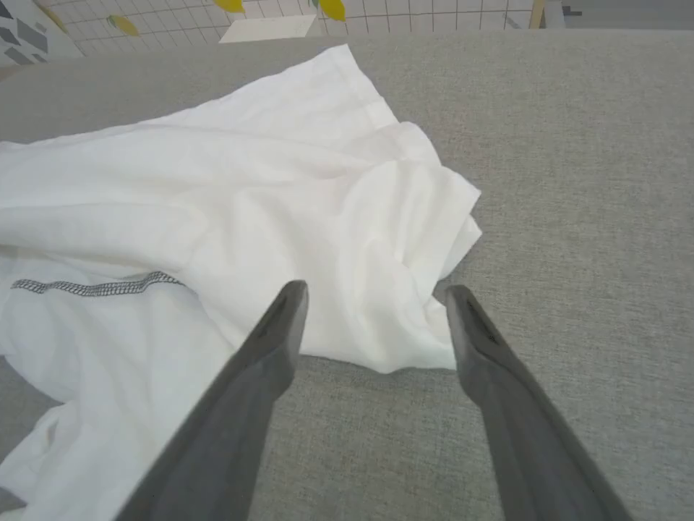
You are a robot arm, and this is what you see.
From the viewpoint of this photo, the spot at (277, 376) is 8.3 centimeters away.
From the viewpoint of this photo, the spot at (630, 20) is 77.3 centimeters away.
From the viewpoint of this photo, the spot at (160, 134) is 22.7 centimeters away.
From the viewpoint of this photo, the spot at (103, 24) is 96.6 centimeters away.
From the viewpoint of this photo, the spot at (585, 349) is 15.1 centimeters away.
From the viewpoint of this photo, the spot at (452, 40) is 28.9 centimeters away.
